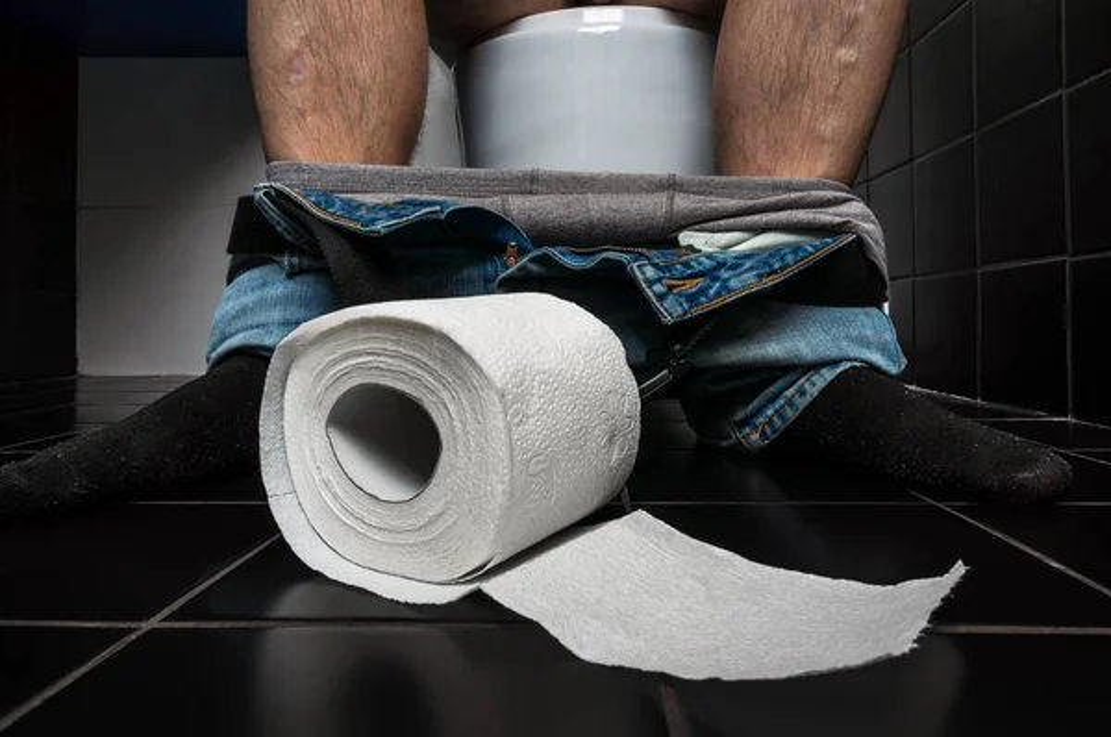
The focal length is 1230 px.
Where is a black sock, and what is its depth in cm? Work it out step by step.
Pixel: (921, 443)
Edges: (802, 413), (1069, 484)
Apparent span = √((1069 − 802)² + (484 − 413)²) = 276 px
True span ≈ 15.5 cm
Distance from the camera = focal length × true span ÷ apparent span = 1230 × 15.5 ÷ 276 = 69.1 cm
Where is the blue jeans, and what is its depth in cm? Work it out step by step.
Pixel: (613, 284)
Edges: (241, 273), (902, 362)
Apparent span = √((902 − 241)² + (362 − 273)²) = 667 px
True span ≈ 41.2 cm
Distance from the camera = focal length × true span ÷ apparent span = 1230 × 41.2 ÷ 667 = 76.0 cm
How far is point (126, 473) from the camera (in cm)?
65.1
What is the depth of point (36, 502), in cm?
62.0
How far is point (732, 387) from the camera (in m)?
0.79
